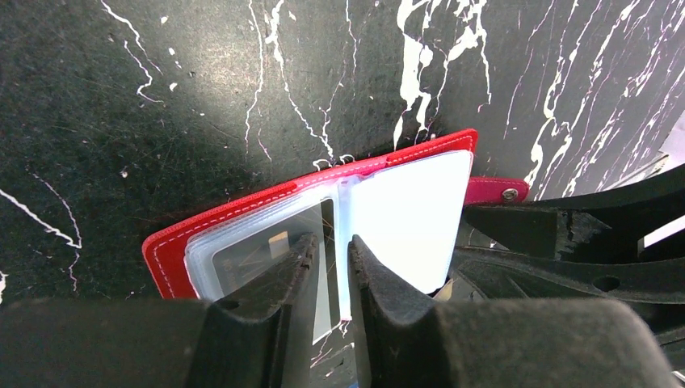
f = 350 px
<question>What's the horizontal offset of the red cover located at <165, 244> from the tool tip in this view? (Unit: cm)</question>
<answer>left by 5.4</answer>
